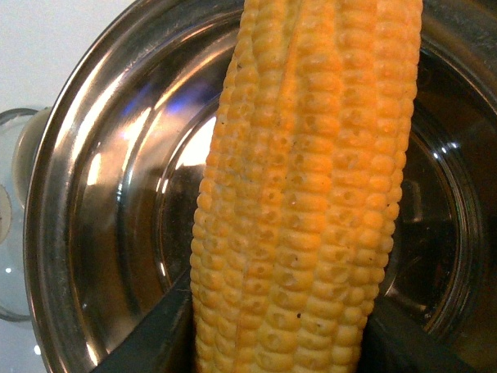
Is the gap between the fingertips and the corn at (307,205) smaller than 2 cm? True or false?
False.
